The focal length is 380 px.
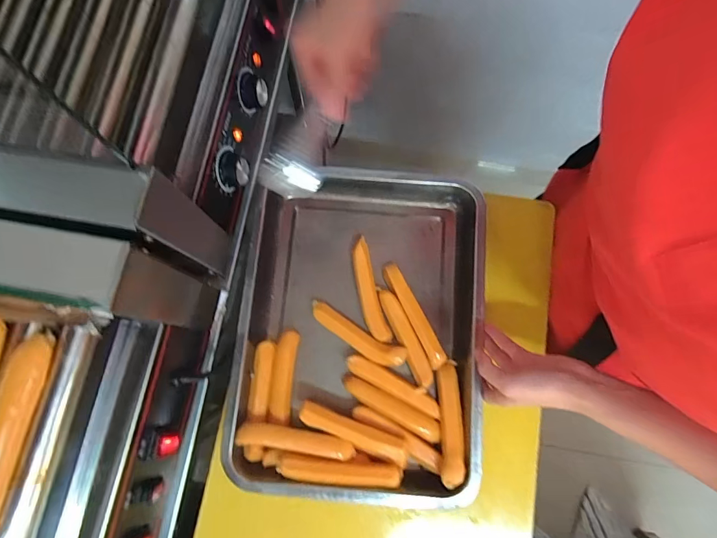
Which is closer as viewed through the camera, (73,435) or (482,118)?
(73,435)

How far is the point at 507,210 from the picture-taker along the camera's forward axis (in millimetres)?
530

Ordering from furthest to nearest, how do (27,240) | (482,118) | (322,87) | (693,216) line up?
1. (482,118)
2. (322,87)
3. (27,240)
4. (693,216)

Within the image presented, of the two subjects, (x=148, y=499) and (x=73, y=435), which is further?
(x=148, y=499)

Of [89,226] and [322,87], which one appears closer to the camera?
[89,226]

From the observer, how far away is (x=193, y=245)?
46.8 centimetres

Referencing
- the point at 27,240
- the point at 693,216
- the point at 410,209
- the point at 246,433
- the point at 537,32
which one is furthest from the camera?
the point at 537,32

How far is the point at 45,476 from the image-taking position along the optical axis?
281 millimetres

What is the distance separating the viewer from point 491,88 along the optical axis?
1.02 metres

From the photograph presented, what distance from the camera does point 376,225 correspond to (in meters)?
0.55

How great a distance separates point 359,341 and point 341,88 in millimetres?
298

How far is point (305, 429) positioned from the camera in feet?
1.52

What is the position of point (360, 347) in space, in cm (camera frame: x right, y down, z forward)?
(0.2, 10.2, 49.0)

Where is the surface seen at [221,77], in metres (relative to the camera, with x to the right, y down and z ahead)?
(-0.161, -0.224, 0.445)

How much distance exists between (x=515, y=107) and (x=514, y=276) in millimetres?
737

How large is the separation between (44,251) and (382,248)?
37.8 cm

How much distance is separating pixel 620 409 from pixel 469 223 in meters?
0.28

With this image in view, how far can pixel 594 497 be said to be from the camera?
1227mm

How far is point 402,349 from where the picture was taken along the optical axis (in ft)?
1.61

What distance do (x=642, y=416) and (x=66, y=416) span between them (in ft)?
1.52

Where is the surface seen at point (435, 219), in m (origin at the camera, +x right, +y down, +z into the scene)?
(0.107, -0.069, 0.532)

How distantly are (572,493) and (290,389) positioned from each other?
3.875ft

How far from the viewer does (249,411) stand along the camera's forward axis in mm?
466
